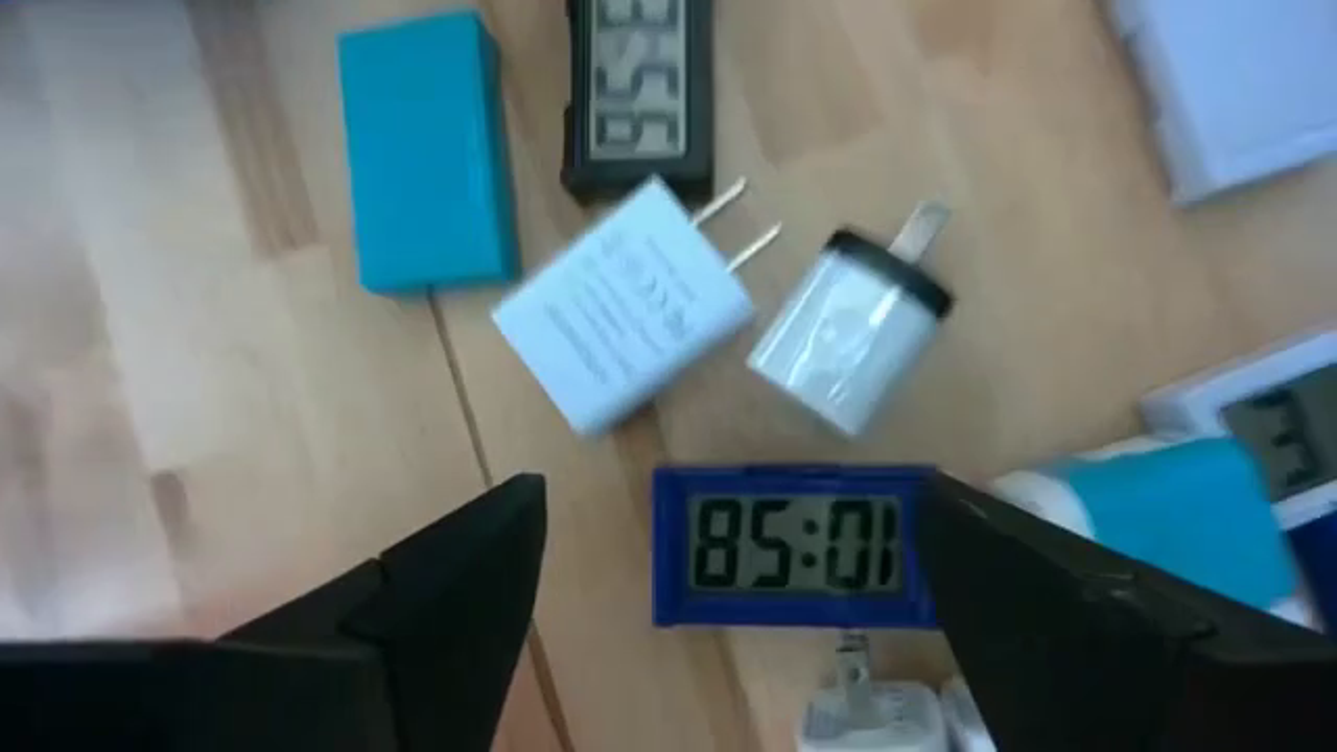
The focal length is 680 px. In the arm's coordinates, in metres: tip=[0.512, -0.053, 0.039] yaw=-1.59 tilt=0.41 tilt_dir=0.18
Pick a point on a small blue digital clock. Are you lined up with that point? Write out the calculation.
Small blue digital clock: at (792, 548)
Where the gripper would land: (737, 481)
Offset right in the picture ≈ 0.011 m
Offset up in the picture ≈ -0.013 m
Picture right, in the arm's axes = (cos(yaw), sin(yaw)) = (cos(-1.59), sin(-1.59)) = (-0.019, -1.000)
Picture up, in the arm's axes = (-sin(yaw), cos(yaw)) = (1.000, -0.019)
Move = offset right * picture right + offset up * picture up = 0.011 * (-0.019, -1.000) + (-0.013) * (1.000, -0.019) = (-0.013, -0.011) m
New position = tip + move = (0.512, -0.053) + (-0.013, -0.011) = (0.499, -0.064) m
Length of the move = sqrt((-0.013)^2 + (-0.011)^2) = 0.017 m
Lined up (within 0.02 m)? 0.017 < 0.02, so yes
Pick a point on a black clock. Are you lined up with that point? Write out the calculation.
Black clock: at (638, 95)
Where the gripper would land: (737, 481)
Offset right in the picture ≈ -0.022 m
Offset up in the picture ≈ 0.088 m
Picture right, in the arm's axes = (cos(yaw), sin(yaw)) = (cos(-1.59), sin(-1.59)) = (-0.019, -1.000)
Picture up, in the arm's axes = (-sin(yaw), cos(yaw)) = (1.000, -0.019)
Move = offset right * picture right + offset up * picture up = -0.022 * (-0.019, -1.000) + 0.088 * (1.000, -0.019) = (0.088, 0.020) m
New position = tip + move = (0.512, -0.053) + (0.088, 0.020) = (0.600, -0.033) m
Length of the move = sqrt(0.088^2 + 0.020^2) = 0.090 m
Lined up (within 0.02 m)? 0.090 >= 0.02, so no
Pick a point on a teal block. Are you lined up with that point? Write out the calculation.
Teal block: at (429, 151)
Where the gripper would land: (737, 481)
Offset right in the picture ≈ -0.069 m
Offset up in the picture ≈ 0.075 m
Picture right, in the arm's axes = (cos(yaw), sin(yaw)) = (cos(-1.59), sin(-1.59)) = (-0.019, -1.000)
Picture up, in the arm's axes = (-sin(yaw), cos(yaw)) = (1.000, -0.019)
Move = offset right * picture right + offset up * picture up = -0.069 * (-0.019, -1.000) + 0.075 * (1.000, -0.019) = (0.076, 0.068) m
New position = tip + move = (0.512, -0.053) + (0.076, 0.068) = (0.588, 0.015) m
Length of the move = sqrt(0.076^2 + 0.068^2) = 0.102 m
Lined up (within 0.02 m)? 0.102 >= 0.02, so no
